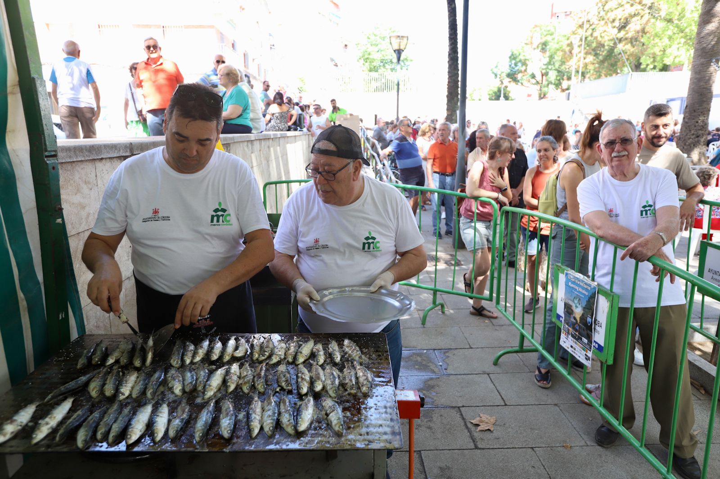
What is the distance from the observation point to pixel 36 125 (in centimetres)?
242

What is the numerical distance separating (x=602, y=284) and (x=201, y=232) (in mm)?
2751

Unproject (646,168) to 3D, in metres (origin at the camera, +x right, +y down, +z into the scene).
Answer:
(2.01, -0.50, 3.49)

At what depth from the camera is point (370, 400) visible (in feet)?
6.77

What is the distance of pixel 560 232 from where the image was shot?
15.1 ft

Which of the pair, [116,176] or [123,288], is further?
[123,288]

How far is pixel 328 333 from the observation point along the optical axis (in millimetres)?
2693

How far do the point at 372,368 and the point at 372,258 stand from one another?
0.81m

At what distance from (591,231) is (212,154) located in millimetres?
2667

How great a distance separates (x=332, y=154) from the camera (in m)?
2.70

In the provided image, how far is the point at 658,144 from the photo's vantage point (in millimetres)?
4707

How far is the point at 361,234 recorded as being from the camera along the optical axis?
2.90 metres

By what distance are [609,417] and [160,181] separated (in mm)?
3274

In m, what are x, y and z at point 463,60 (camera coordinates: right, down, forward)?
(1.84, -3.18, 8.81)

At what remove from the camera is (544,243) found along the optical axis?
5.83 metres

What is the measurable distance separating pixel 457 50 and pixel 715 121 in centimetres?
1955

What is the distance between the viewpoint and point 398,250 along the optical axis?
3.08 meters

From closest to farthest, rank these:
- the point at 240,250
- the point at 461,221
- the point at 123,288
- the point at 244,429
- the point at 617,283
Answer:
the point at 244,429 → the point at 240,250 → the point at 617,283 → the point at 123,288 → the point at 461,221

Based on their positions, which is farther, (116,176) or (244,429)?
(116,176)

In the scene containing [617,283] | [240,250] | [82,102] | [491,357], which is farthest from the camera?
[82,102]

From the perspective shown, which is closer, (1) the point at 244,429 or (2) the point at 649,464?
(1) the point at 244,429

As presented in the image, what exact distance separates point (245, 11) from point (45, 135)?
167 feet

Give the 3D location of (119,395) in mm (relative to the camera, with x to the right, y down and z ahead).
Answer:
(-1011, 655, 2086)
